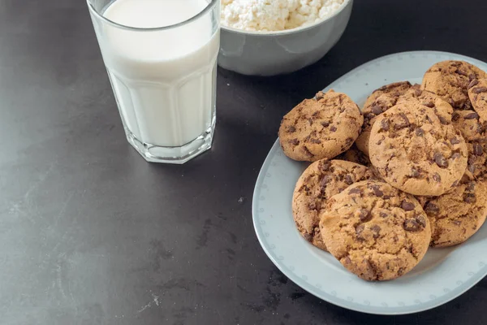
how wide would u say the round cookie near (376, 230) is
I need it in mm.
64 millimetres

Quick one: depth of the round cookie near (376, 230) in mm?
525 millimetres

